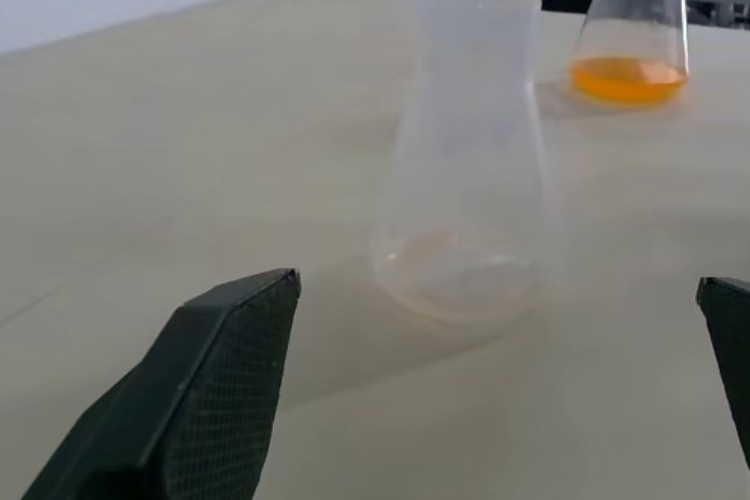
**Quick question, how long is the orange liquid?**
Around 8.7 cm

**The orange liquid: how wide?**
Around 3.5 cm

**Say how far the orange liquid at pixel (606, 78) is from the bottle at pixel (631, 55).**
Around 2.4 cm

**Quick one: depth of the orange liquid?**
Around 45.9 cm

